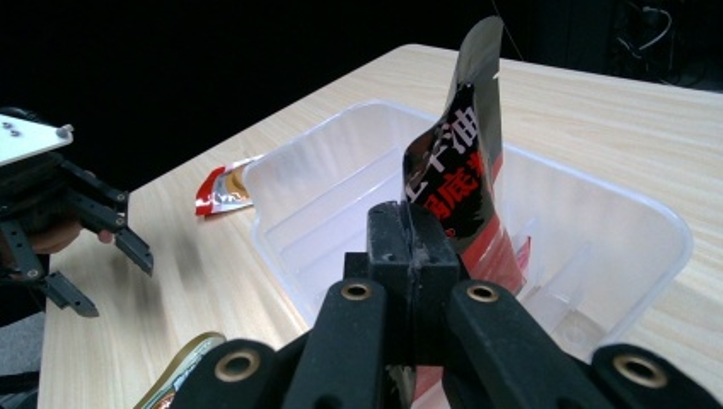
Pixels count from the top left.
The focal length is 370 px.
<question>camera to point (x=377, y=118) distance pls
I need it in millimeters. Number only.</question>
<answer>297</answer>
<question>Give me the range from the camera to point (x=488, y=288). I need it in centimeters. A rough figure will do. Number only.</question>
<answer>7</answer>
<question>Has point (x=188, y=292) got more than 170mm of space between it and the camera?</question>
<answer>yes</answer>
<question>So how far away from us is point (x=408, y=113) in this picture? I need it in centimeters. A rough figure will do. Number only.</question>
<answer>27</answer>
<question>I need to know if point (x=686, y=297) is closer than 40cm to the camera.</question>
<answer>yes</answer>
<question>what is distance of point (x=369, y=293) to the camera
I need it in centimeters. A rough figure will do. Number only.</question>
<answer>7</answer>
